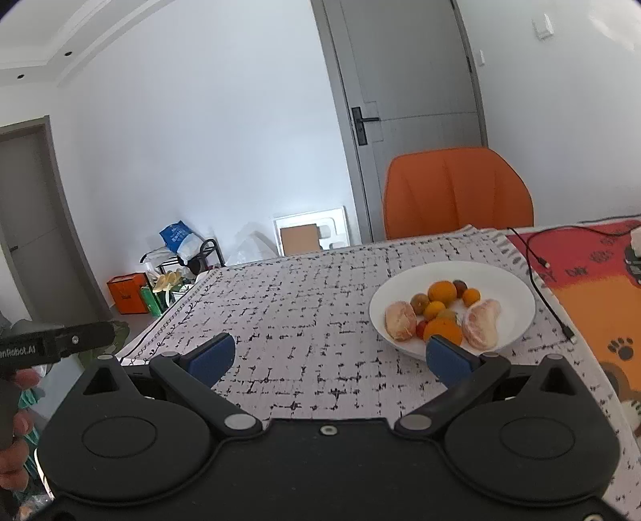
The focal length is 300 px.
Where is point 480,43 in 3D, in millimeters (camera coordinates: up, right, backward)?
(1230, 842, -1163)

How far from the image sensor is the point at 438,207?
33.02 inches

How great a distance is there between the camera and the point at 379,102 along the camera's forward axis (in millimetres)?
1564

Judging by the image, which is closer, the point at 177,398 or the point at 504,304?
the point at 177,398

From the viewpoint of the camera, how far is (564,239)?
0.484 metres

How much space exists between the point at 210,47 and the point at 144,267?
165.3 cm

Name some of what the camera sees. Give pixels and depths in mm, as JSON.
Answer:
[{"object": "grey door", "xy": [409, 80], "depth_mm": 1484}, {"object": "white bowl", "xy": [509, 281], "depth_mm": 350}, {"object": "orange chair", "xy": [457, 192], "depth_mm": 846}]

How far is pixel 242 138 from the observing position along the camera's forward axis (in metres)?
1.744

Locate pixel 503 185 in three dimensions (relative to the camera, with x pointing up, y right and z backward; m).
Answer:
(0.240, 0.531, -0.780)

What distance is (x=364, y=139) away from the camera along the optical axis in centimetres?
167.1

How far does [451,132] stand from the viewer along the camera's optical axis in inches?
62.24

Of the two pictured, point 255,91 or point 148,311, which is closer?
point 255,91

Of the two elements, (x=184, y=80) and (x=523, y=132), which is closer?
(x=523, y=132)

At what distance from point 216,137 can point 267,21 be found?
862 mm

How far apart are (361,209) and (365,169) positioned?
0.821 feet

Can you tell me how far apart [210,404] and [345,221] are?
6.055ft

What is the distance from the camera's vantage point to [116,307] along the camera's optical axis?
92.24 inches

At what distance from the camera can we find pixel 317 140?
170.7 centimetres
